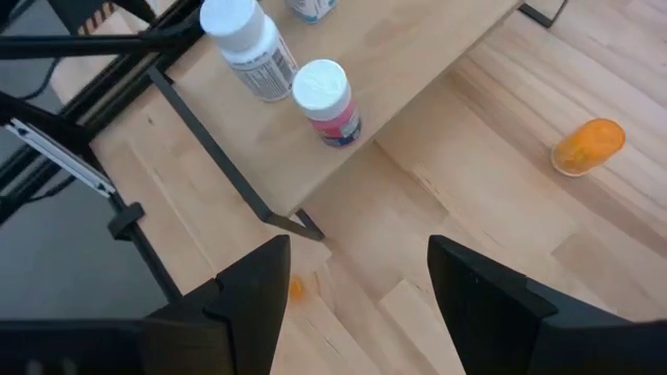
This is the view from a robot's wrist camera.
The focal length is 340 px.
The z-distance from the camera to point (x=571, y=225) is 375 millimeters.
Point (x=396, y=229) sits 417 millimeters from the camera.
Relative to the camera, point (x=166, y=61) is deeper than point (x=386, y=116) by 247 millimeters.
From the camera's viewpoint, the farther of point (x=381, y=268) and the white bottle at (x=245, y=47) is point (x=381, y=268).
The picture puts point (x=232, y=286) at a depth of 70 millimeters.
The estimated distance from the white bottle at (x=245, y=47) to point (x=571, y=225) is 385 millimeters.
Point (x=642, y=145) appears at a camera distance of 377 millimeters.
